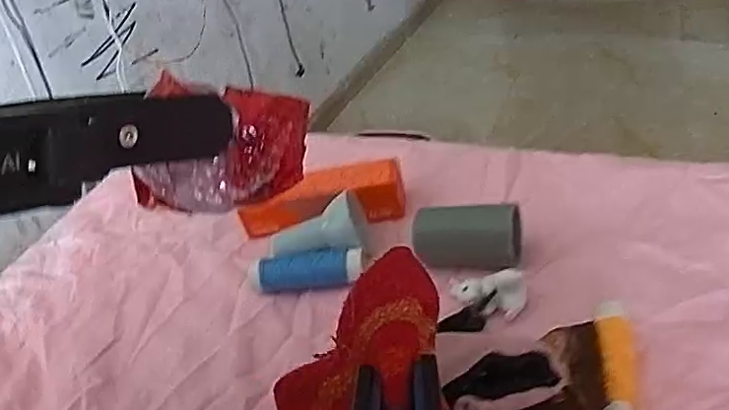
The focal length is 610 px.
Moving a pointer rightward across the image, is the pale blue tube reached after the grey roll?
no

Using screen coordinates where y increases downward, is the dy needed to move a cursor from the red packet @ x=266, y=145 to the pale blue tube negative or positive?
positive

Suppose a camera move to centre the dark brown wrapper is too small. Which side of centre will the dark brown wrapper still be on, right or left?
right

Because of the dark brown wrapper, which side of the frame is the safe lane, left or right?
left

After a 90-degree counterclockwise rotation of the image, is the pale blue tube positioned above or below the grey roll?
below

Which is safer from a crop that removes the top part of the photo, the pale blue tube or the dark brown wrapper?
the dark brown wrapper

